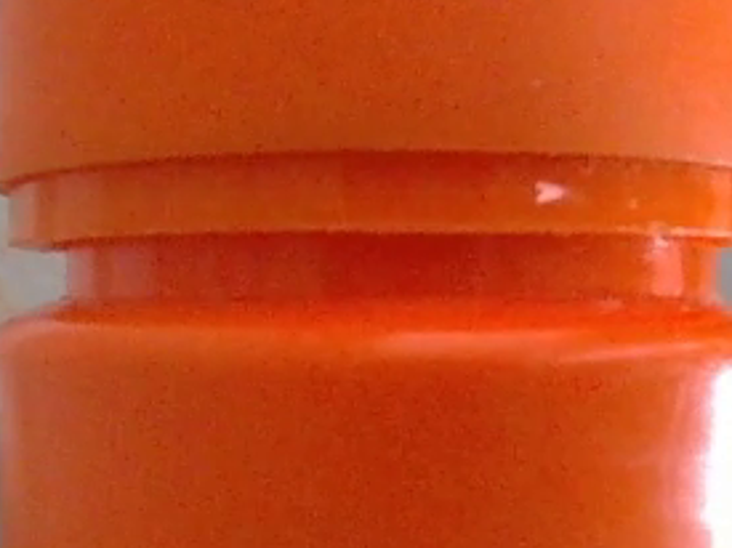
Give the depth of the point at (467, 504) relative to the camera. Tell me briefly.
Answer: About 4.7 cm.
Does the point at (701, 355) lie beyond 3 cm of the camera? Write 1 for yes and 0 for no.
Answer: 1
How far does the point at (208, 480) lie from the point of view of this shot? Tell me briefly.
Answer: 4.9 cm.
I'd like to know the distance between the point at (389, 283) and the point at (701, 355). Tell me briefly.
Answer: That's roughly 1.6 cm.
